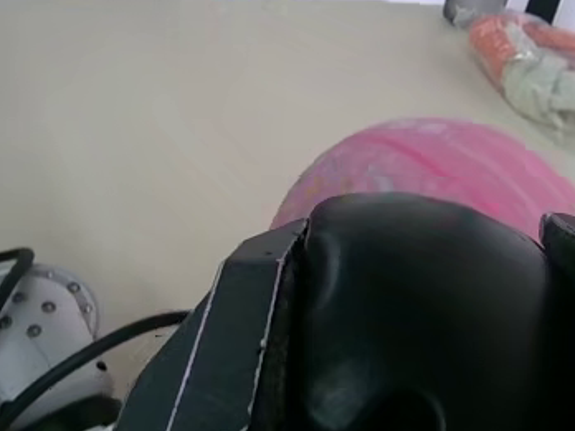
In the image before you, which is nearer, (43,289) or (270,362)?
(270,362)

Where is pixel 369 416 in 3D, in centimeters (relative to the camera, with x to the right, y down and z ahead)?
(0.8, 2.1, 6.6)

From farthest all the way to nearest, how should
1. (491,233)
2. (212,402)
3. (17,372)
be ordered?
(17,372) → (491,233) → (212,402)

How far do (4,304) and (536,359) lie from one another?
0.858ft

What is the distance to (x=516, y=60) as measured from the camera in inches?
26.67

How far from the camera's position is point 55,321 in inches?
11.45

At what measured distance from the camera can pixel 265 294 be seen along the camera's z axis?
72 mm

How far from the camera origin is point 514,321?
0.07m

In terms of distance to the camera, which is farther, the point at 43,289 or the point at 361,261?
the point at 43,289

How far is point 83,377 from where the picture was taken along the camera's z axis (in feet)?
0.91

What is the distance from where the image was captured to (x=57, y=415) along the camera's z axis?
26.8cm

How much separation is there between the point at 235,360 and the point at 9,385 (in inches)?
9.37

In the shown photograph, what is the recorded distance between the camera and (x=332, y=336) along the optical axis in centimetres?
7.1

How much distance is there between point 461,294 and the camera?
0.237 ft

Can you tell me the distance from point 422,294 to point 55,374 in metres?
0.22

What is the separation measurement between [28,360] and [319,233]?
0.749 ft

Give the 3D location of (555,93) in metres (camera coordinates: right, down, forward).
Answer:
(0.281, -0.128, 0.643)

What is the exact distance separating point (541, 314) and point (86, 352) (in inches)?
8.94

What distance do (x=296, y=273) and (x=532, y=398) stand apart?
3.2 cm

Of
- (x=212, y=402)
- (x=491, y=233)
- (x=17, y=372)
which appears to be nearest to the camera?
(x=212, y=402)

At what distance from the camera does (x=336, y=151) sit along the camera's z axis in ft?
0.97

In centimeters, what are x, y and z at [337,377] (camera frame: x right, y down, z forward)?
(0.5, 1.7, 6.9)

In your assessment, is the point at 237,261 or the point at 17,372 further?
the point at 17,372
